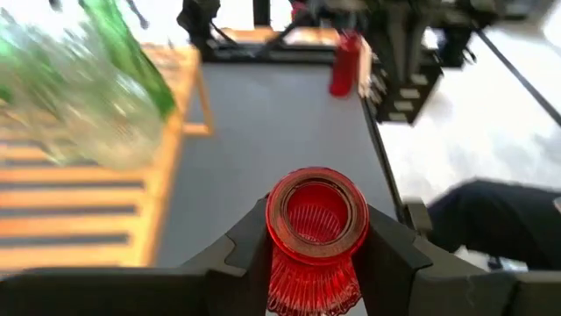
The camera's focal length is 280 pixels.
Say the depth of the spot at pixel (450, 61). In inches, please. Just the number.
27.4
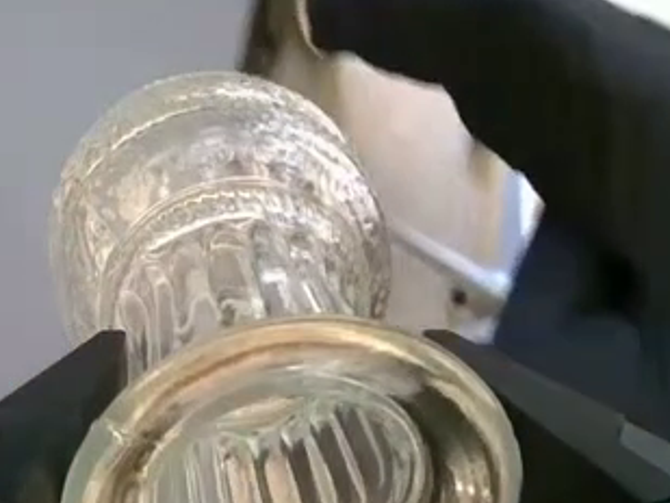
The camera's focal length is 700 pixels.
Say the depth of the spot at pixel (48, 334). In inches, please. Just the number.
11.4
